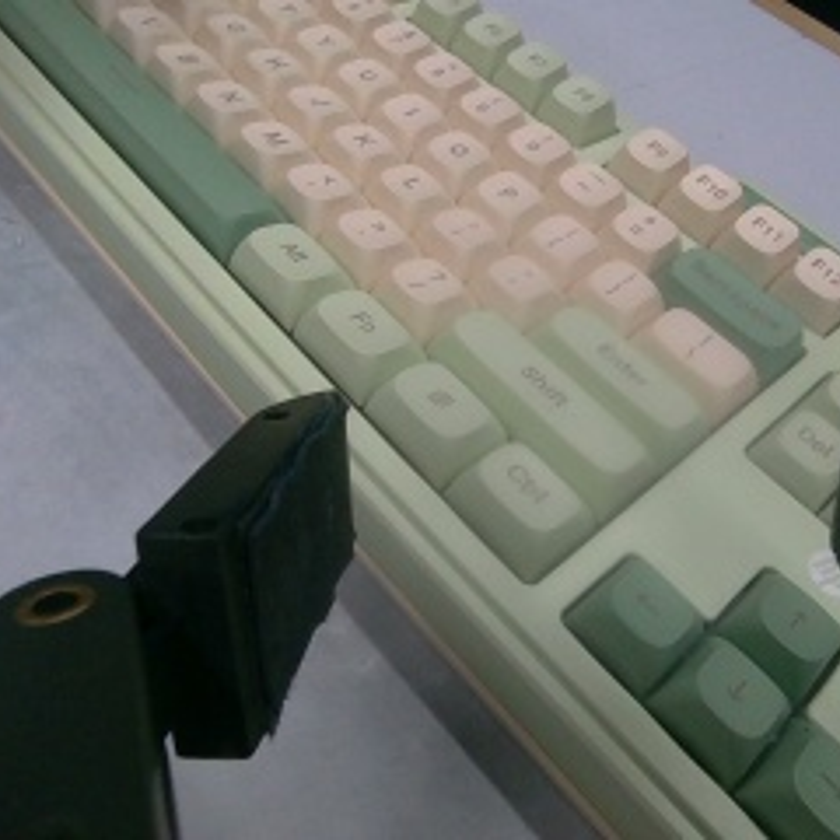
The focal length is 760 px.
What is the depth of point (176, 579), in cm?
6.7
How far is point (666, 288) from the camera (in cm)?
18.0
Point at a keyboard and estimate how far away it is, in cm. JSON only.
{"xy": [383, 204], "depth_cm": 17.8}
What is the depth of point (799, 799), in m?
0.112
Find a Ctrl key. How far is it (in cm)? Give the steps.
Position in the image: (523, 509)
Endpoints: (479, 463), (565, 556)
Size in the image = sqrt((565 - 479)**2 + (556 - 463)**2) = 127 px
Real size ~ 2.2 cm
Depth = focal length * real size / size in the image = 760 * 2.2 / 127 = 13.2 cm
